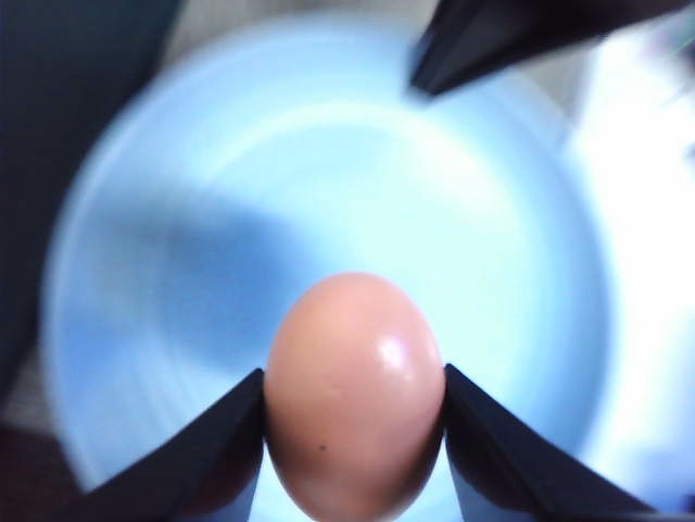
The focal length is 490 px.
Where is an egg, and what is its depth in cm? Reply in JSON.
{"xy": [353, 383], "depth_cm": 9.1}
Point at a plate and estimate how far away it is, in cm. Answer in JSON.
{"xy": [209, 193], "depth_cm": 23.2}
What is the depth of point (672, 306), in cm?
28.7
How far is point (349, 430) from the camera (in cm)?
9.0
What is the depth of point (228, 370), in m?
0.227
